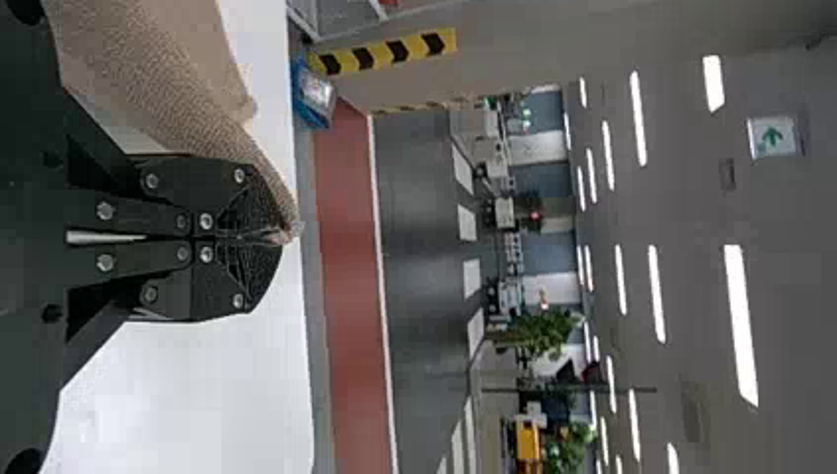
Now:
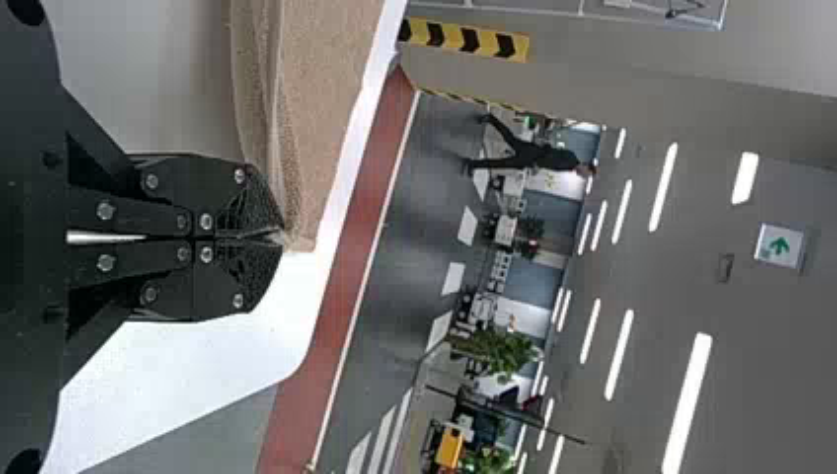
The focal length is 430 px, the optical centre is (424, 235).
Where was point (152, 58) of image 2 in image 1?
out of view
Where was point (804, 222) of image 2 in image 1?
[788, 104]
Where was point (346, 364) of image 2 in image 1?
[395, 401]
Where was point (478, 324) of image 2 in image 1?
[512, 312]
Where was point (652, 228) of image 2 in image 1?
[642, 161]
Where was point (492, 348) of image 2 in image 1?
[533, 330]
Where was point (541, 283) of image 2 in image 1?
[558, 250]
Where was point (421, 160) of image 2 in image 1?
[397, 179]
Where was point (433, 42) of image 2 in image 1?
[364, 66]
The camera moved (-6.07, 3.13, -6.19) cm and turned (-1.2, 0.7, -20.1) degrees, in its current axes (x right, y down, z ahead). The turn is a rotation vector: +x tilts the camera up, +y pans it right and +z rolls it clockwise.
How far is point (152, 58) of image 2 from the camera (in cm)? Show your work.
In image 1: out of view, so can't triangulate
Depth ~ 27.6 cm
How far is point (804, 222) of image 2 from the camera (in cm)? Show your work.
In image 1: (788, 104)
Lens distortion: small
Without the rotation = (788, 104) rotated by (1.2, -0.7, 20.1) degrees = (804, 227)
Disparity in y = 227 - 222 = 5 px, too small to triangulate
Depth ~ 273.4 cm
